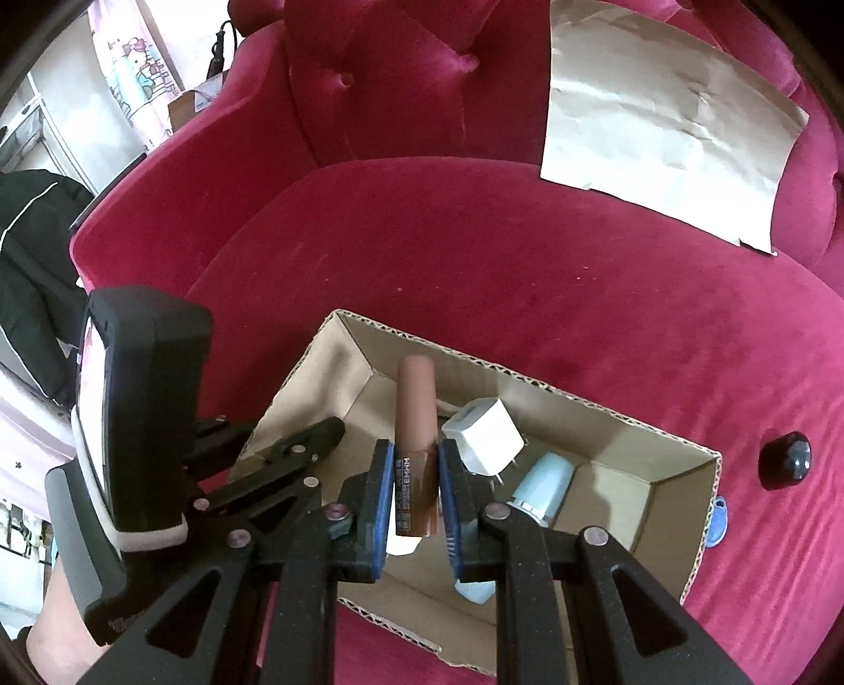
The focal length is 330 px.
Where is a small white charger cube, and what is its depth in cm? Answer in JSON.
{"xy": [488, 435], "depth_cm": 15.2}
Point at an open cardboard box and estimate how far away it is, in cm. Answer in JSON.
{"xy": [607, 422], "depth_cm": 12.0}
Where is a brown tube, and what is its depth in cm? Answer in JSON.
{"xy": [417, 422], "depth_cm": 12.2}
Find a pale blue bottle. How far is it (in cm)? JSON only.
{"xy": [544, 485], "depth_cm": 14.7}
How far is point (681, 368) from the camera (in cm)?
17.2
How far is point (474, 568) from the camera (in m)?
0.064
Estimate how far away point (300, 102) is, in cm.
36.8
